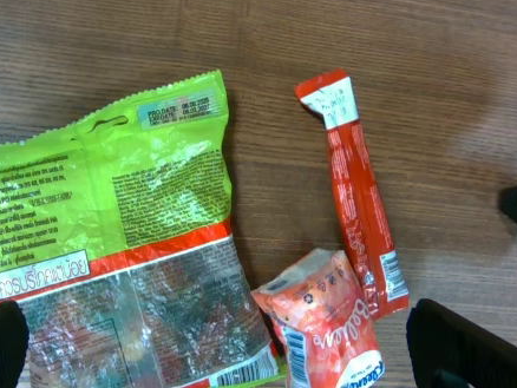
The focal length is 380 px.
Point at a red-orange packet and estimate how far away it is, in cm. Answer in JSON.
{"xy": [325, 92], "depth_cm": 21.8}
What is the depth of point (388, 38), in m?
0.240
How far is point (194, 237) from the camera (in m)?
0.191
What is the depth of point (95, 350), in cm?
18.1
